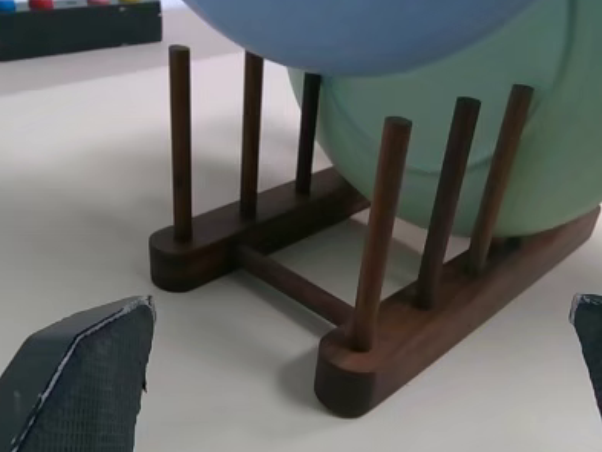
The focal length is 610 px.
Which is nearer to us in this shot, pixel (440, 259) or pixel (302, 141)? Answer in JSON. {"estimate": "pixel (440, 259)"}
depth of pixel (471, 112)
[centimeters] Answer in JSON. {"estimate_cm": 19.6}
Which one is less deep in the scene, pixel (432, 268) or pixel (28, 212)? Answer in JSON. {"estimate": "pixel (432, 268)"}
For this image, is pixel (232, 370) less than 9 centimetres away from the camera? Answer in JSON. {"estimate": false}
